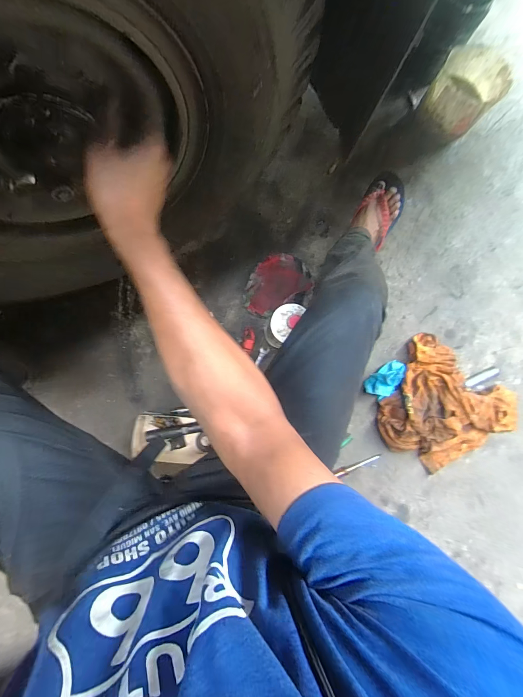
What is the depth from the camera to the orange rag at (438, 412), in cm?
80.6
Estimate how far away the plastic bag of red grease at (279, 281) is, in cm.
82.0
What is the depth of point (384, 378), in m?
0.792
